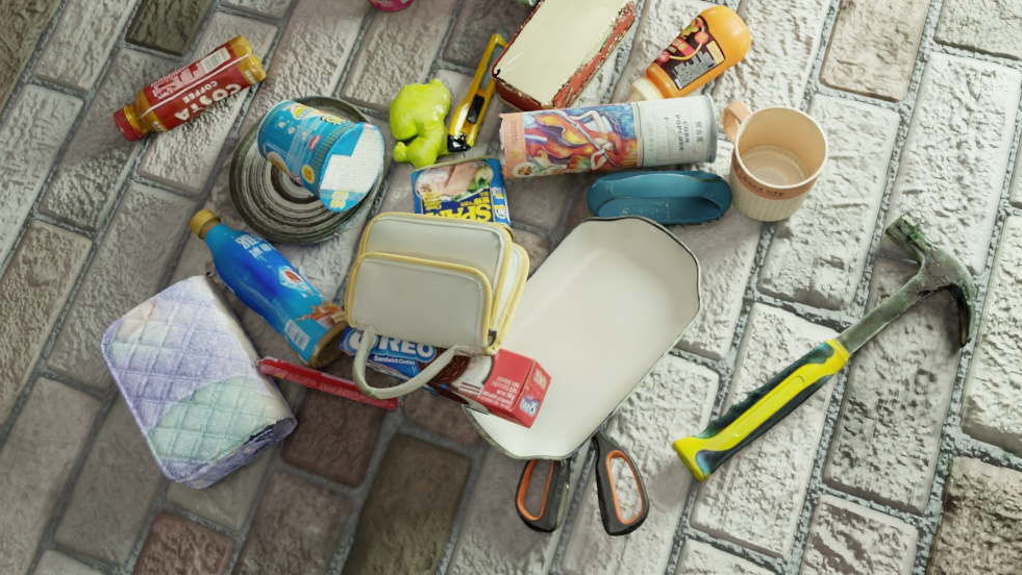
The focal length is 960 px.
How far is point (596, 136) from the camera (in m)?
0.94
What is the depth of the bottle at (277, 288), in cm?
100.6
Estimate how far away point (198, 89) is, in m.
1.08
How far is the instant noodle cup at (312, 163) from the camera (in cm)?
101.1
